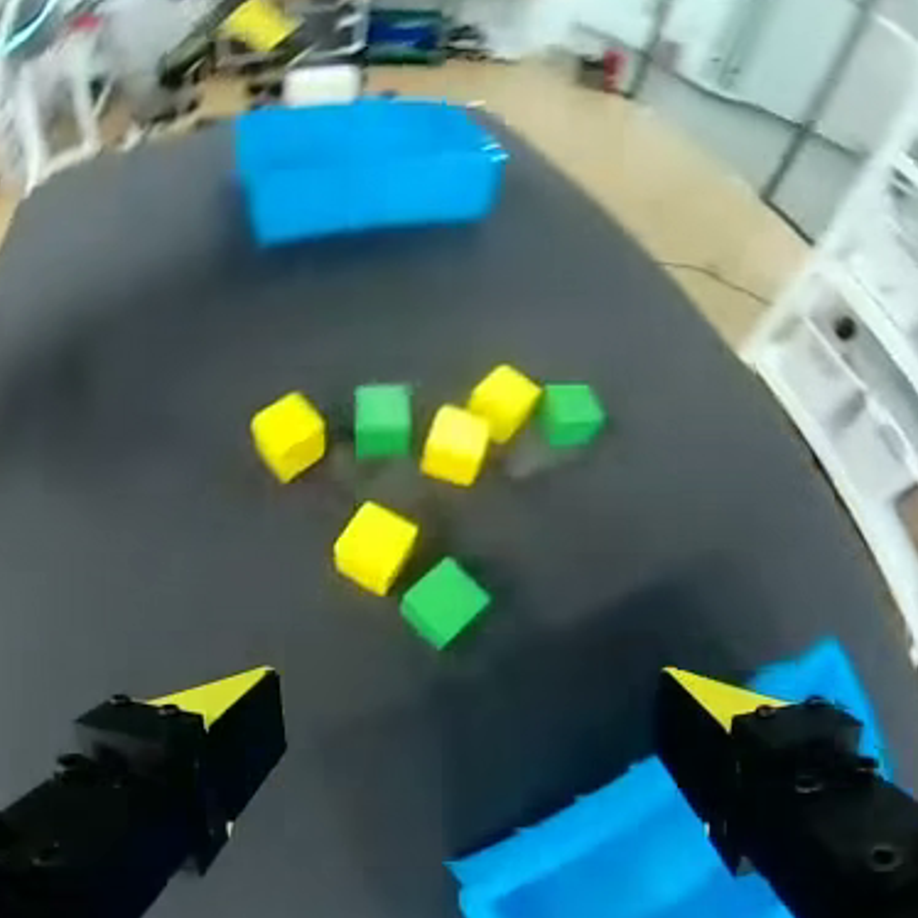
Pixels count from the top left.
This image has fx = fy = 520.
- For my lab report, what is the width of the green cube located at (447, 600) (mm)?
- 35 millimetres
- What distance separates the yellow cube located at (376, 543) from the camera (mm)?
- 242 millimetres
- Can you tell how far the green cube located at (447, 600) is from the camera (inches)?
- 9.2 inches
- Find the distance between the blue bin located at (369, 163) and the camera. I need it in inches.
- 13.5 inches
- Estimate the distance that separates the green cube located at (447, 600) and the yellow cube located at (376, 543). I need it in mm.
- 43 millimetres
